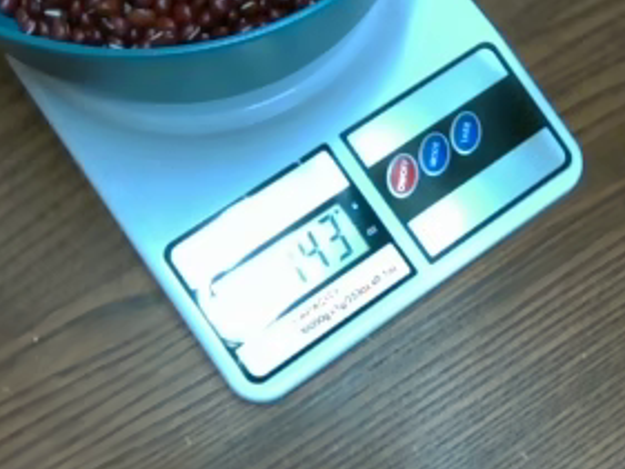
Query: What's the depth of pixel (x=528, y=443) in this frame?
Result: 24.5 cm
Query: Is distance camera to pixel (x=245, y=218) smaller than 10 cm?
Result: Nope
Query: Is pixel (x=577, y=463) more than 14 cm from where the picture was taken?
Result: Yep
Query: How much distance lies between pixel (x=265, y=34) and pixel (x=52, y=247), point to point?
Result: 13.3 cm
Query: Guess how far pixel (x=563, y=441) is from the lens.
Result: 24.5 cm
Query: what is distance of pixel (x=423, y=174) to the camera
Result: 25.5 cm
